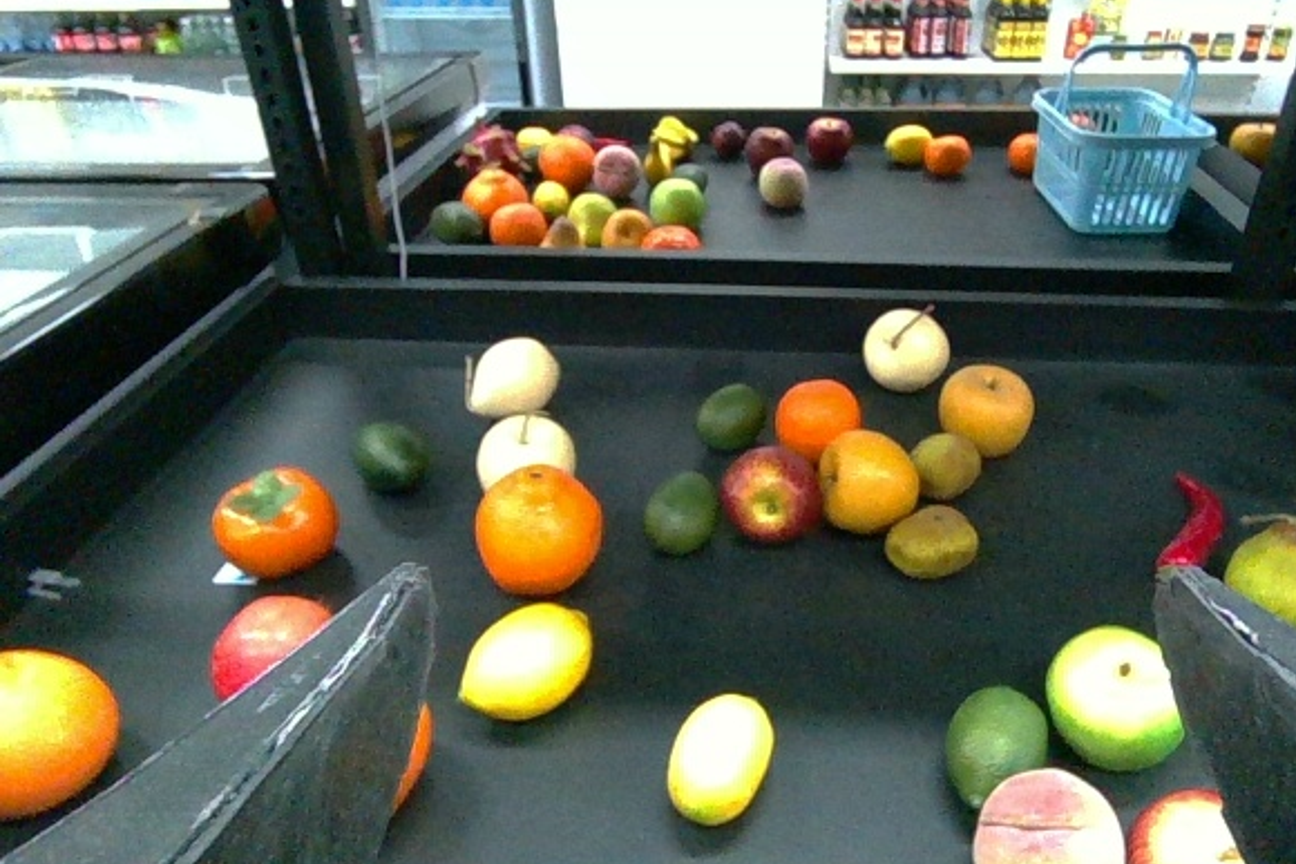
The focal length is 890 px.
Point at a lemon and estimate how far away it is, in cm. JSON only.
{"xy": [528, 661], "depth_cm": 57.6}
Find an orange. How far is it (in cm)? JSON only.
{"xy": [541, 528], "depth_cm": 66.0}
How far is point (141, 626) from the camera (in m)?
0.665
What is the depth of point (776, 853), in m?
0.513
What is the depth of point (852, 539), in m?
0.744
